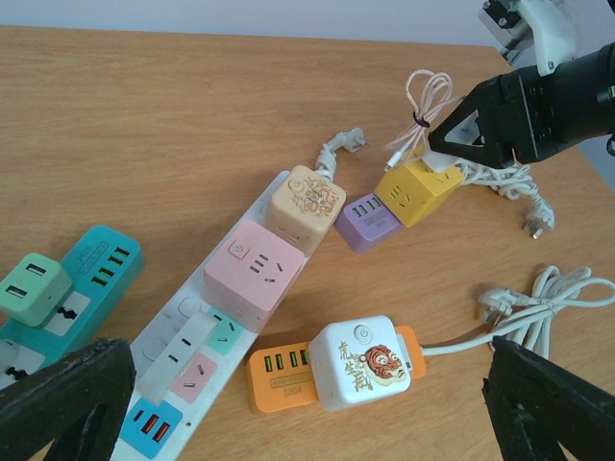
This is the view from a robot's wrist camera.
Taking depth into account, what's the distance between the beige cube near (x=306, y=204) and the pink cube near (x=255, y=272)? ~80mm
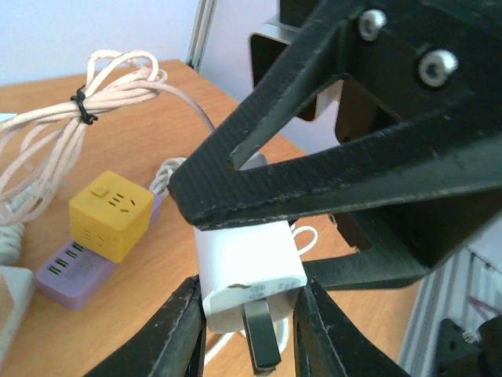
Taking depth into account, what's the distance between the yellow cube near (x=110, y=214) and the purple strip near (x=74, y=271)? ~72mm
